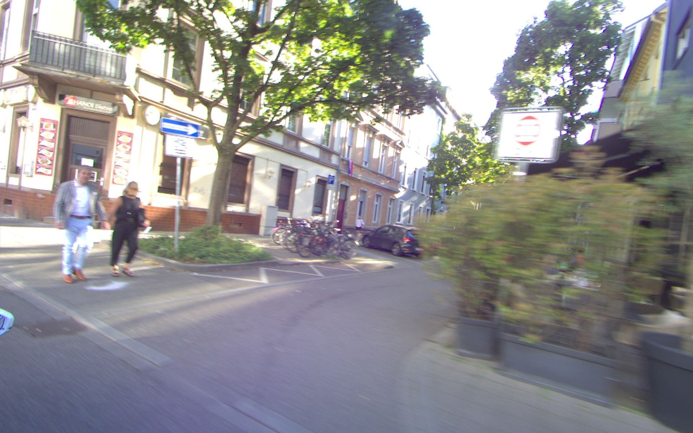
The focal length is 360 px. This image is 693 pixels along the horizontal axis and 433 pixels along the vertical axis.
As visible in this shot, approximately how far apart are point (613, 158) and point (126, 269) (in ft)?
28.2

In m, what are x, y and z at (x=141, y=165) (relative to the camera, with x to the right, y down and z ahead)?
(-6.87, -1.94, 11.83)

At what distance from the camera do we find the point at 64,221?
527 cm

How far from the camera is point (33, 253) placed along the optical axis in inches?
284

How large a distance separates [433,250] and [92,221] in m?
5.19

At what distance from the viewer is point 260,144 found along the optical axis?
16.2 meters

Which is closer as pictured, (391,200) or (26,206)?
(26,206)

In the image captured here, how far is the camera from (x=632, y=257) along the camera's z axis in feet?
12.5

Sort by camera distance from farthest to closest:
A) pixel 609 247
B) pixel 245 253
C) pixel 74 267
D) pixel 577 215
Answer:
pixel 245 253, pixel 74 267, pixel 577 215, pixel 609 247

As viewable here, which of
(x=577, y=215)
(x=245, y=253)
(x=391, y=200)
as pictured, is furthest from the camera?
(x=391, y=200)

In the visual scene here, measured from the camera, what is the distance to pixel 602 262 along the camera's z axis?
3367mm

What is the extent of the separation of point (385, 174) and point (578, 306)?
2466cm

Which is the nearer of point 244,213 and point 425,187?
point 244,213

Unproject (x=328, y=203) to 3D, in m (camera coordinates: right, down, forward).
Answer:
(-1.18, -1.34, 21.58)

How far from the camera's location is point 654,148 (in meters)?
3.72

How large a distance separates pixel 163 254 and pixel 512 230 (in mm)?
7165

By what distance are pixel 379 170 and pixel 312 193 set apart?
894 cm

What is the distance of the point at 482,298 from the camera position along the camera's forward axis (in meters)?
5.40

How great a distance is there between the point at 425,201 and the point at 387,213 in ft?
29.7

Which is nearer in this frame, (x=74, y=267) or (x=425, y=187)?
(x=74, y=267)

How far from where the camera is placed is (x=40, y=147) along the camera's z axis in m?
10.9

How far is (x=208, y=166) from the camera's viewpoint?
46.0ft

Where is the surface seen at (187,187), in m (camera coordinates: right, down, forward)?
(-6.02, -1.39, 13.34)
